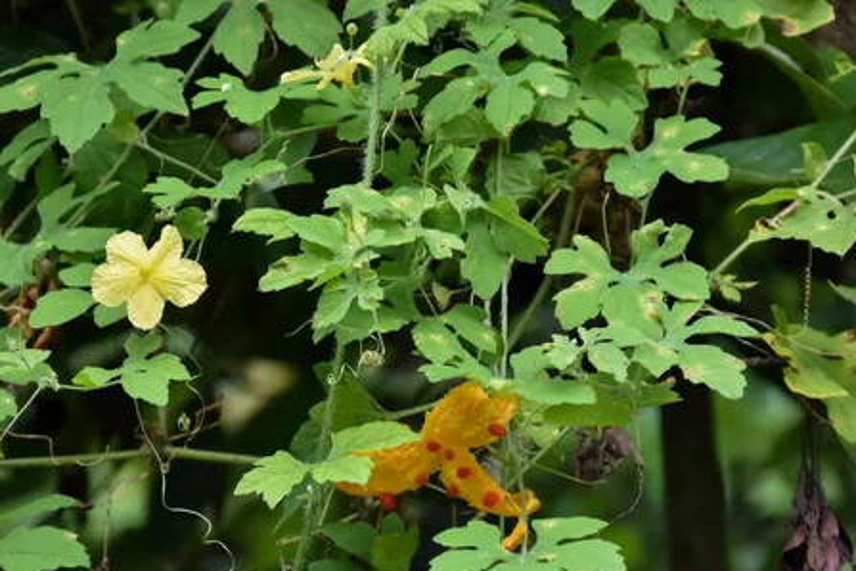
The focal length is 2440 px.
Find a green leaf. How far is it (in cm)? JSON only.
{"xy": [2, 548], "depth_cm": 86.4}
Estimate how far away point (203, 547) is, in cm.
121.7
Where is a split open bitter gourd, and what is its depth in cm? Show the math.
Position in the image: (452, 458)
Edges: (337, 483), (531, 491)
Span in the image = sqrt((531 - 337)^2 + (491 - 483)^2) = 194 px
True span ≈ 6.7 cm
Distance from the camera = focal length * true span / span in the image = 2440 * 6.7 / 194 = 84.3 cm
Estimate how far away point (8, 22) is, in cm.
108.5
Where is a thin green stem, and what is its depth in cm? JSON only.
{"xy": [849, 138], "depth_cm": 92.6}
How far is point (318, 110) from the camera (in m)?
0.902
